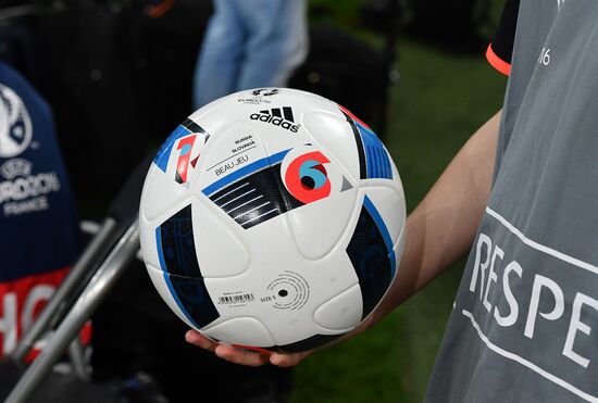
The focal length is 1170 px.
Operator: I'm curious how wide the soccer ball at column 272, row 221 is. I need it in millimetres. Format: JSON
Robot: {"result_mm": 220}
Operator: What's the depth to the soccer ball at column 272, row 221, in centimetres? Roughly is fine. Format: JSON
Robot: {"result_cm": 95}
